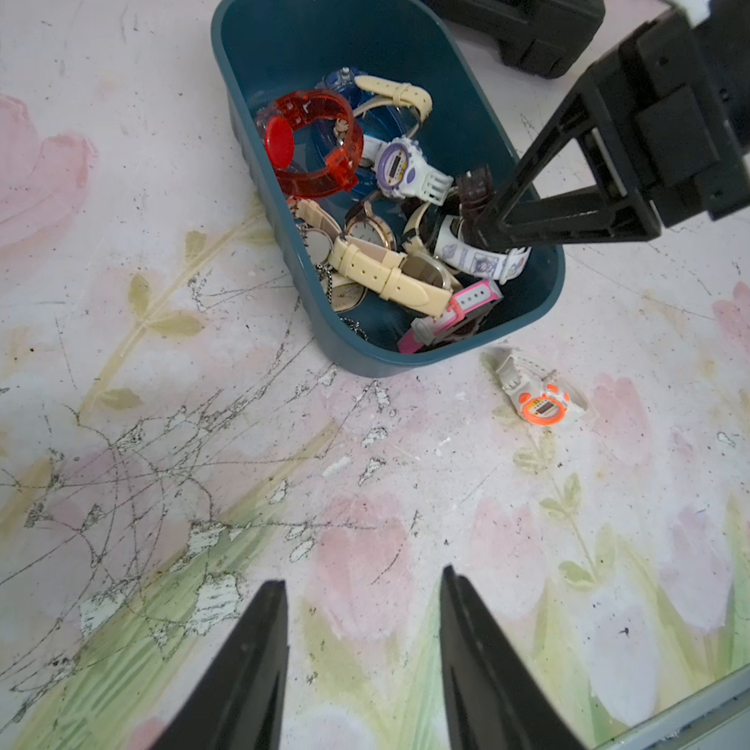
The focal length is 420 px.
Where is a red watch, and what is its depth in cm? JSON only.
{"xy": [300, 107], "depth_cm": 27.8}
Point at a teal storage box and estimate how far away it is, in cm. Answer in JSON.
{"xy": [280, 42], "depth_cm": 28.2}
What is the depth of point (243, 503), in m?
0.230
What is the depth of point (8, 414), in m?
0.213
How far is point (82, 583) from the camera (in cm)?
20.1
